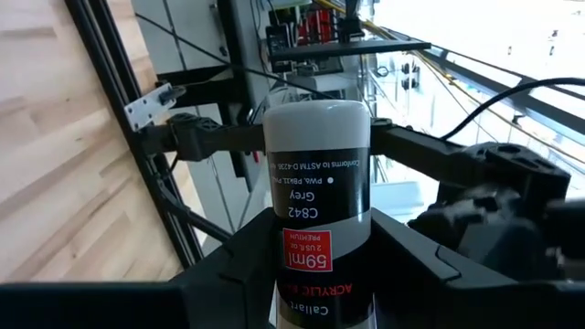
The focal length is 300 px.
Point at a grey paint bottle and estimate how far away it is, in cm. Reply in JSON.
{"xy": [317, 129], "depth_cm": 7.9}
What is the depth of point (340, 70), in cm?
517.9
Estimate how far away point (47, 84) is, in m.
0.411
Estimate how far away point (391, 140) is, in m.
0.400
